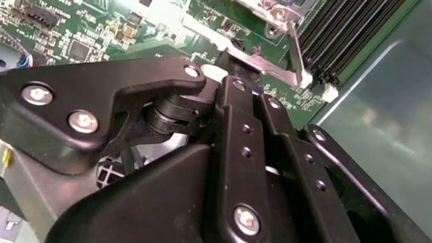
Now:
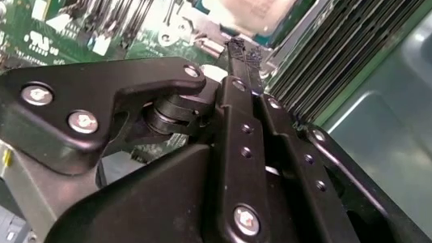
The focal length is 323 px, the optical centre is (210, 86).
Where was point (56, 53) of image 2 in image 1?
[79, 2]
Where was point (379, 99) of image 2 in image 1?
[410, 45]
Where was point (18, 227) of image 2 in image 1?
hidden
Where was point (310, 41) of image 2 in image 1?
out of view
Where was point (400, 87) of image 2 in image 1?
[430, 31]
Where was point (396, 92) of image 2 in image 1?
[426, 37]
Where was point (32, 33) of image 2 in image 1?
out of view
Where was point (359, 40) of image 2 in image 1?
out of view
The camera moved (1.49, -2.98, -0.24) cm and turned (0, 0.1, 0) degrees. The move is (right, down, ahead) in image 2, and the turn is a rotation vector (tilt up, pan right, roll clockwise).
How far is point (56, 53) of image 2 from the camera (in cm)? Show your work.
Match in image 1: (79, 2)
Lens distortion: small
Corrected for the turn = (79, 2) rotated by (0, -0.1, 0) degrees = (78, 2)
Disparity in y = 2 − 53 = -51 px
Pixels from centre = 2 − 86 = -84 px
Depth = (focal length × move down − pixels from centre × move ahead) ÷ disparity = (323 × (-2.98) − (-84) × (-0.24)) ÷ (-51) = (-962.54 − 20.16) ÷ (-51) = -982.7 ÷ (-51) = 19.3 cm
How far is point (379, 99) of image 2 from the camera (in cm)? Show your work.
Match in image 1: (410, 45)
Lens distortion: small
Corrected for the turn = (410, 45) rotated by (0, -0.1, 0) degrees = (409, 45)
Disparity in y = 45 − 99 = -54 px
Pixels from centre = 45 − 86 = -41 px
Depth = (focal length × move down − pixels from centre × move ahead) ÷ disparity = (323 × (-2.98) − (-41) × (-0.24)) ÷ (-54) = (-962.54 − 9.84) ÷ (-54) = -972.38 ÷ (-54) = 18.0 cm
